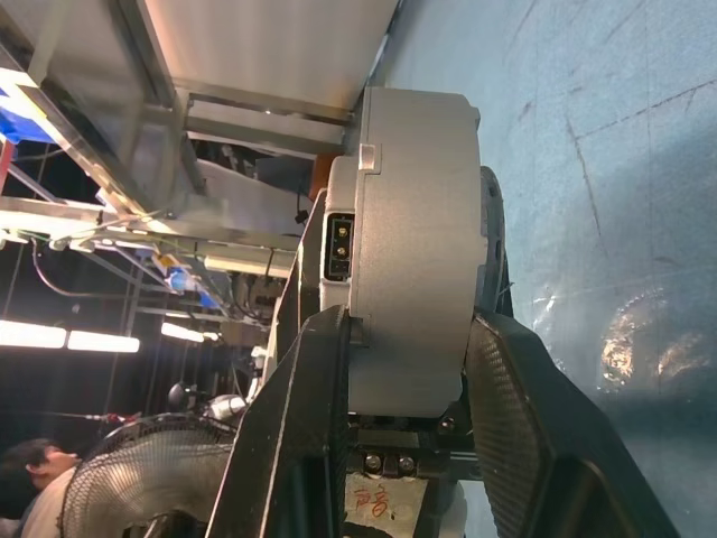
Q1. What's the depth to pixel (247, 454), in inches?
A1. It's 2.4 inches away.

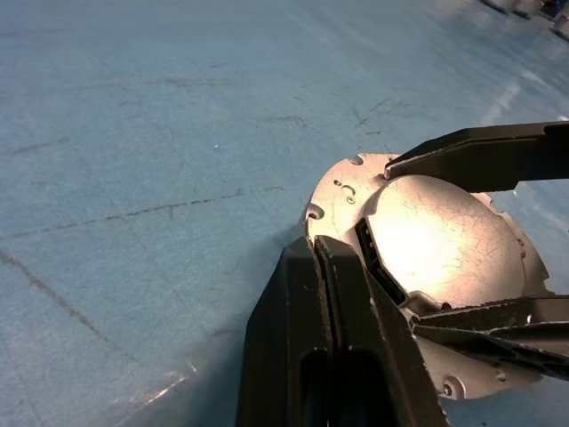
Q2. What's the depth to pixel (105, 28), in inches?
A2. It's 9.1 inches away.

